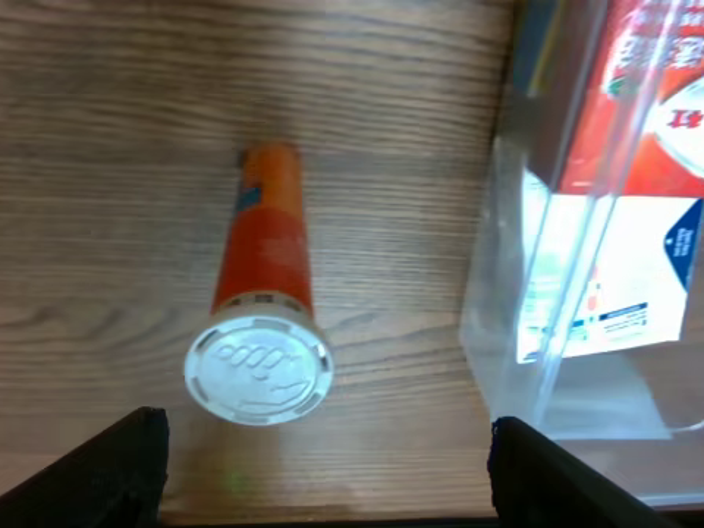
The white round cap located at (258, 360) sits 10.6 cm from the camera.
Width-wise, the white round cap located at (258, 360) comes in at 3.3 cm.
